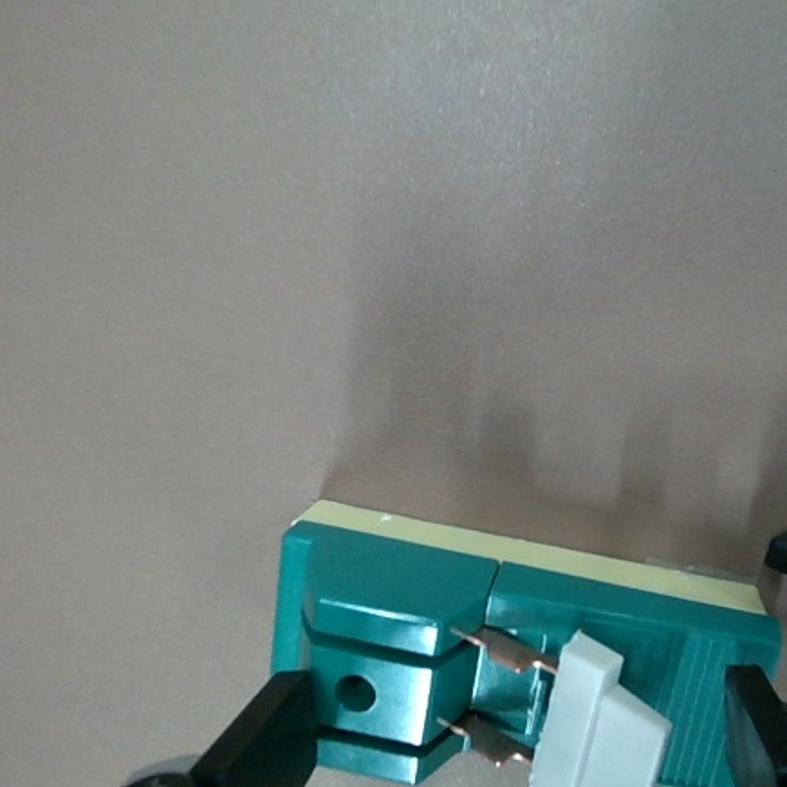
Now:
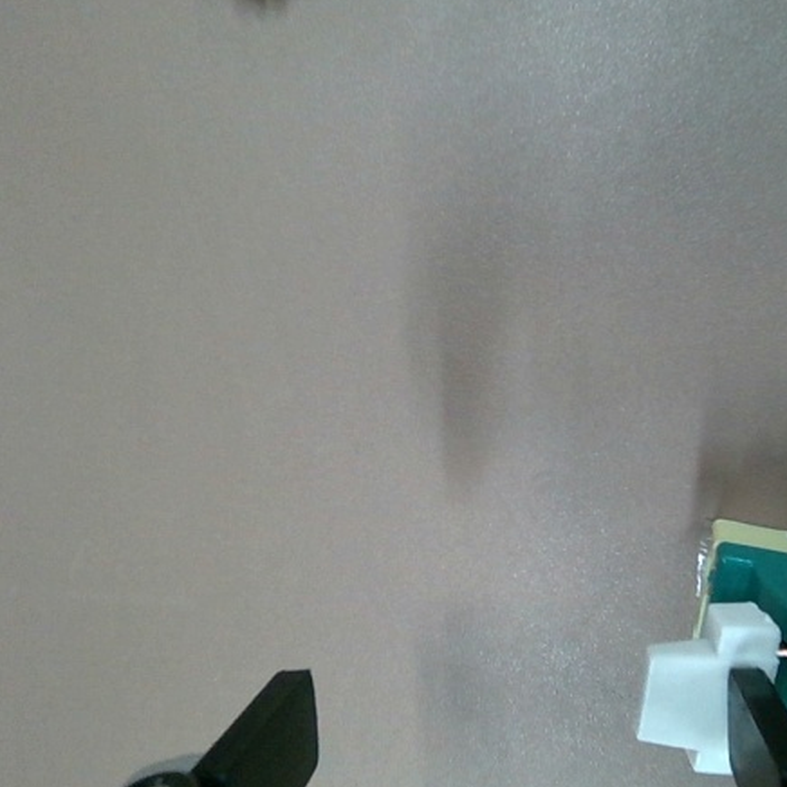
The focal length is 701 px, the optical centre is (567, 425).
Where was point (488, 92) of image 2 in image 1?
[62, 40]
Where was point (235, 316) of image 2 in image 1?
out of view
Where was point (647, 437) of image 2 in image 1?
[247, 414]
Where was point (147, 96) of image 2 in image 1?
out of view
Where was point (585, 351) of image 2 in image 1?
[181, 321]
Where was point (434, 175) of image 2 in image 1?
[9, 124]
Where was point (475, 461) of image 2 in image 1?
[74, 435]
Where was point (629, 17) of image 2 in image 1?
out of view
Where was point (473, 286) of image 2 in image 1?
[61, 247]
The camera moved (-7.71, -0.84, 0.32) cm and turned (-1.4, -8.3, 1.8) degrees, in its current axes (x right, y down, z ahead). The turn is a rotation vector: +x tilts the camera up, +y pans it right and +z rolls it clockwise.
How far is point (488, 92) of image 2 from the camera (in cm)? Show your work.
Match in image 1: (62, 40)
Lens distortion: small
Corrected for the turn = (62, 40) rotated by (1.4, 8.3, -1.8) degrees = (187, 66)
Shift in x = 187 - 488 = -301 px
Pixels from centre = 187 - 567 = -380 px
Depth = (focal length × move right - pixels from centre × move ahead) / shift = (701 × (-7.71) - (-380) × 0.32) / (-301) = (-5404.71 - (-121.6)) / (-301) = -5283.11 / (-301) = 17.6 cm
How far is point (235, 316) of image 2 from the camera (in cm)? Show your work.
Match in image 1: out of view, so can't triangulate
Estimated depth ≈ 20.2 cm
